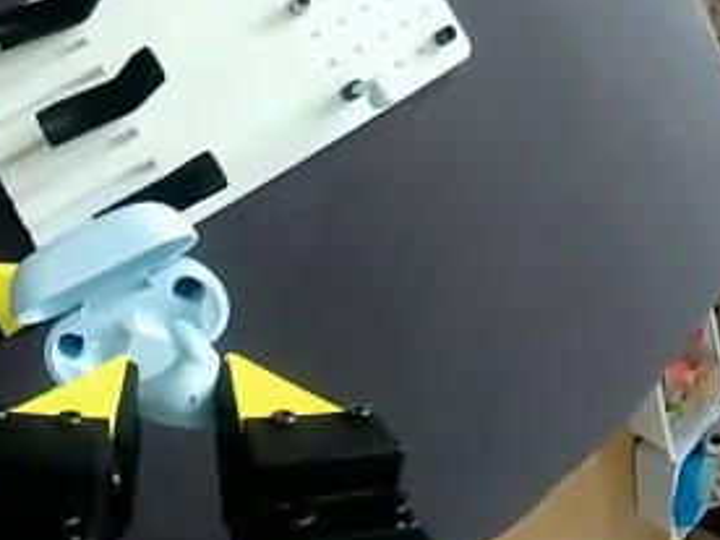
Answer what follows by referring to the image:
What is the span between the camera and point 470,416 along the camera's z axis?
14.89 inches

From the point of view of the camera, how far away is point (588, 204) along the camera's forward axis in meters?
0.405

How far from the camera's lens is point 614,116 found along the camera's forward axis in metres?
0.415

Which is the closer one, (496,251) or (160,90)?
(160,90)

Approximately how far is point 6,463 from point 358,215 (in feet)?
0.903

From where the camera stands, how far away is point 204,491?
31.2 centimetres

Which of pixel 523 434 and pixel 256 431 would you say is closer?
pixel 256 431

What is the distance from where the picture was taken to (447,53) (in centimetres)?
34.0

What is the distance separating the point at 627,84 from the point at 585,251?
149 millimetres

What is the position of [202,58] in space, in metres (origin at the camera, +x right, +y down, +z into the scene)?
(-0.085, -0.117, 0.280)

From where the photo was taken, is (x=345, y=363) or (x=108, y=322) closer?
(x=108, y=322)

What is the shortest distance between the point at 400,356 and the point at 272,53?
0.658 feet

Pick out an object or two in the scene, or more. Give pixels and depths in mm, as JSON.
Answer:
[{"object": "open-lidded earbud case", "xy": [129, 314], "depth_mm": 127}]

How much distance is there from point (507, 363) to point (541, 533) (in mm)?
1225

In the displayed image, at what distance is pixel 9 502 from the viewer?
0.215ft

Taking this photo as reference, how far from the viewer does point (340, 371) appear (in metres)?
0.336

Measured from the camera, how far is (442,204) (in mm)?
352

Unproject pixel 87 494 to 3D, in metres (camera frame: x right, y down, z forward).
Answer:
(-0.037, 0.035, 0.070)
